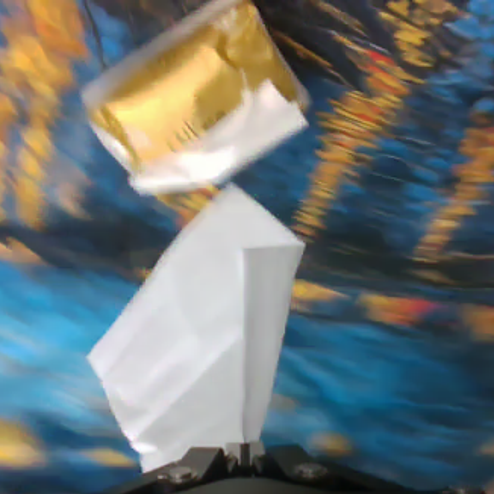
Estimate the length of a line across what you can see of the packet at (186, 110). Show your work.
Real size ≈ 13.4 cm
Edges: (117, 157), (277, 51)
Apparent size = √((277 − 117)² + (157 − 51)²) = 192 px
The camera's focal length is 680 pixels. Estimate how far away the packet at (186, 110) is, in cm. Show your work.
Depth = focal length × real size ÷ apparent size = 680 × 13.4 ÷ 192 = 47.5 cm
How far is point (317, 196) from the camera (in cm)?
60.8
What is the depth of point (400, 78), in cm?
55.2
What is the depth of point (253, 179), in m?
0.580
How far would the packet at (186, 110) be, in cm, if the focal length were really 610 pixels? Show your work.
Depth = focal length × real size ÷ apparent size = 610 × 13.4 ÷ 192 = 42.6 cm
